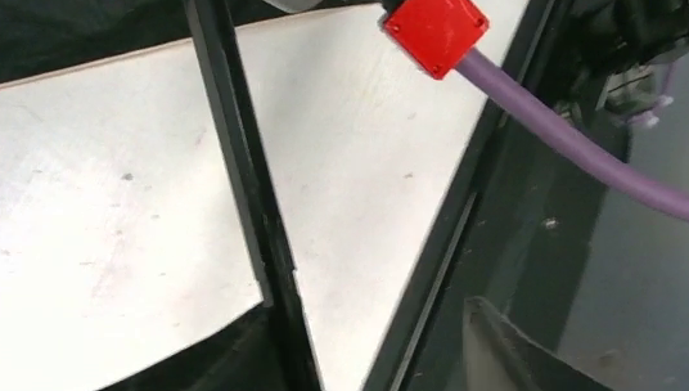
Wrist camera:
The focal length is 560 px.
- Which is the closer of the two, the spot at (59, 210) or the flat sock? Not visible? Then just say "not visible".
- not visible
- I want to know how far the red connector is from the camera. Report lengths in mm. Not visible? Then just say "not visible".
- around 122 millimetres
